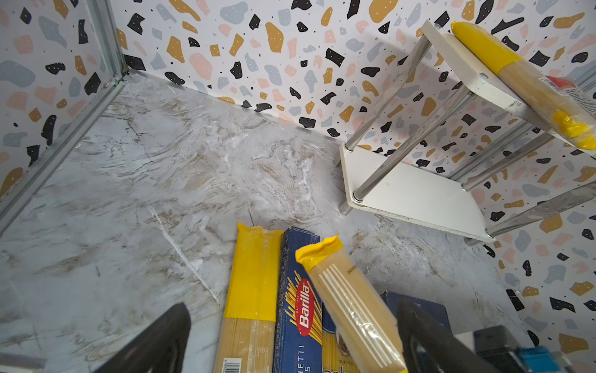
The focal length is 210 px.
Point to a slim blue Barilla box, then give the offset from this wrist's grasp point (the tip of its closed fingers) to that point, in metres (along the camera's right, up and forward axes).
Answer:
(299, 310), offset (0.008, -0.124, 0.243)

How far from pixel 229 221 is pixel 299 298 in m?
0.19

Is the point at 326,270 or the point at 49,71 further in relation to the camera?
the point at 49,71

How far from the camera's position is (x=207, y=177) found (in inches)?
17.62

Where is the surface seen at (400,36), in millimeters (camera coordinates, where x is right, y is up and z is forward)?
(257, 357, 506)

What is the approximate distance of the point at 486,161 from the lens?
76.1cm

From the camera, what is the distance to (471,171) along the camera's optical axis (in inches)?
31.83

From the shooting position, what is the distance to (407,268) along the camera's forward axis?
0.51m

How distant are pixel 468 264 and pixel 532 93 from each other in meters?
0.49

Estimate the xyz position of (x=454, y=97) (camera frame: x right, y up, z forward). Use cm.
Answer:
(23.0, 13.0, 30.0)

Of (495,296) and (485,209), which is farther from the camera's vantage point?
(485,209)

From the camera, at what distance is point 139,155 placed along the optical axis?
1.373 ft

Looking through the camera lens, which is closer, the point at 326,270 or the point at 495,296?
the point at 326,270

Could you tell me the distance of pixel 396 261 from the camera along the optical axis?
1.671 ft

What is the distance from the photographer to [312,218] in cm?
49.0

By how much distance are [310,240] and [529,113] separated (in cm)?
37.2

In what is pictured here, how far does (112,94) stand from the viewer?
47.4cm

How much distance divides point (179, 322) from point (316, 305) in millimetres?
306
